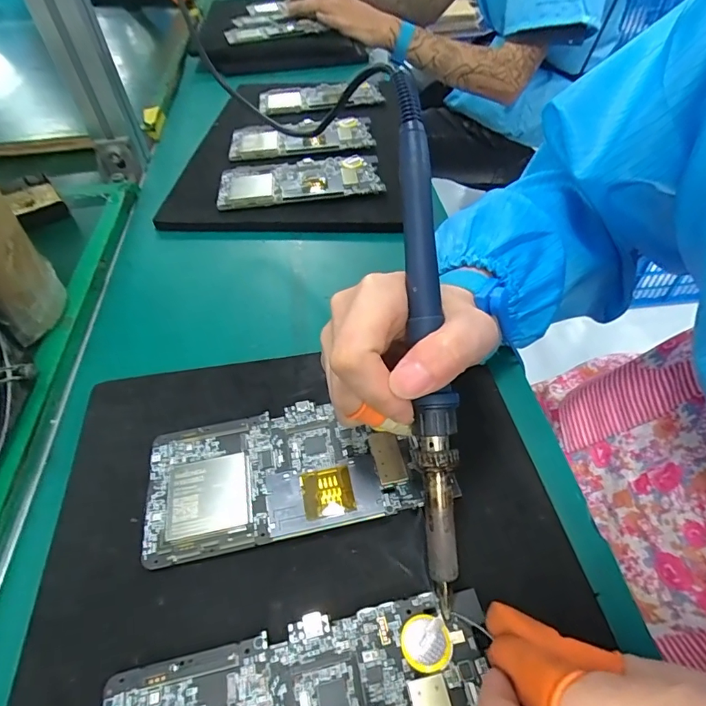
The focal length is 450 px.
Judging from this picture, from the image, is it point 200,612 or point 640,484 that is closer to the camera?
point 200,612

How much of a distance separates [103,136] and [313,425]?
1.370ft

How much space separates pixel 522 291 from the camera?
27.7 cm

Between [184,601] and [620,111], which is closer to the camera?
[184,601]

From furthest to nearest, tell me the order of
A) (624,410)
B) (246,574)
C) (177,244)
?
1. (177,244)
2. (624,410)
3. (246,574)

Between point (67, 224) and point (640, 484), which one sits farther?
point (67, 224)

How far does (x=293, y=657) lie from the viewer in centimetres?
18.3

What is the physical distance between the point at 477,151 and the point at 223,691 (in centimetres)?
97.7

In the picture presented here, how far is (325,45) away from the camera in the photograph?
2.266 ft

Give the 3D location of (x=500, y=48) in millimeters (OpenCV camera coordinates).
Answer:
(240, -495, 728)

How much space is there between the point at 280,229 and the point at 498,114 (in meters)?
0.651

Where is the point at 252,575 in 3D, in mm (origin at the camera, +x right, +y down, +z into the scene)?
(-47, 105, 210)

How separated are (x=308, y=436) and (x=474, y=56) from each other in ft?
2.431

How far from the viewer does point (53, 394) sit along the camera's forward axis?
28.7cm

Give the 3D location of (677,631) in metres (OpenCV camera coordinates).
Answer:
(0.199, 0.171, 0.274)

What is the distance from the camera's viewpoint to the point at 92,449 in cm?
25.8

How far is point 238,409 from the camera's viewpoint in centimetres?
27.3

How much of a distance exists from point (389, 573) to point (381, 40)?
0.795 meters

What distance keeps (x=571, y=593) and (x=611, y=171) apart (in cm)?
23.1

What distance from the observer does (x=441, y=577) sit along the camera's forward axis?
0.186 metres

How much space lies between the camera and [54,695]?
0.182 m

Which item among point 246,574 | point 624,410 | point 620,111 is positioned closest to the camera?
point 246,574

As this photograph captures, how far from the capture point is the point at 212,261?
15.62 inches
